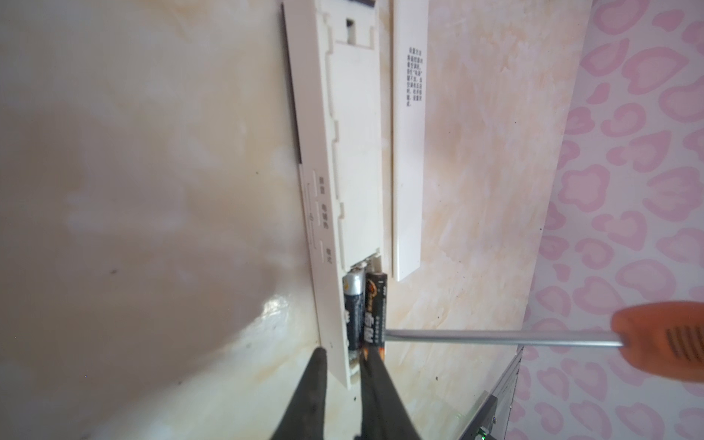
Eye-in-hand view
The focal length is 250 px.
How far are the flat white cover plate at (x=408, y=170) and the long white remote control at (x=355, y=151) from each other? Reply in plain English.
As the crow flies, the flat white cover plate at (x=408, y=170) to the long white remote control at (x=355, y=151) is 6.8 centimeters.
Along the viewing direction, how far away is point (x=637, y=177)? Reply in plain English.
The depth of point (x=637, y=177) is 49.0 centimeters.
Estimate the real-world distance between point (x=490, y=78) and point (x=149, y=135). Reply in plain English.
The direct distance between point (x=490, y=78) and point (x=149, y=135) works out to 25.1 centimeters.
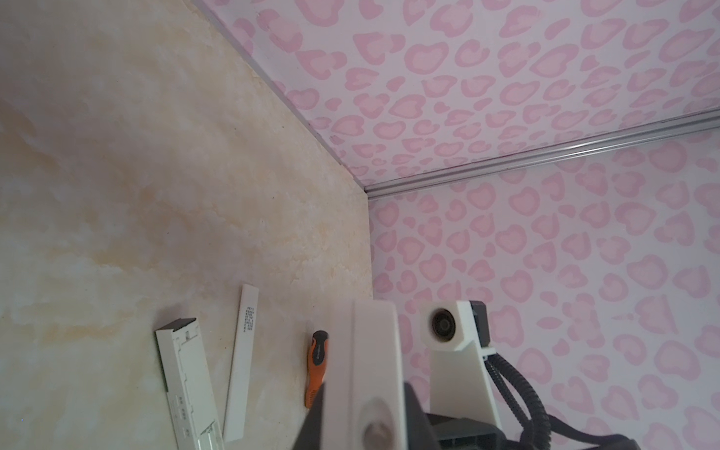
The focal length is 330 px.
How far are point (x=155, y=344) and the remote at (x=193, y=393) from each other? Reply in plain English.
As the crow flies, point (x=155, y=344) to the remote at (x=193, y=393) is 5.1 centimeters.
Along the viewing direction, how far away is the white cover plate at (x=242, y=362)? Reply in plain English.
The depth of the white cover plate at (x=242, y=362) is 37.9 centimeters.
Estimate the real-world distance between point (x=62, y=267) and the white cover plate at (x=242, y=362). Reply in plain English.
The direct distance between point (x=62, y=267) and the white cover plate at (x=242, y=362) works out to 20.1 centimeters.
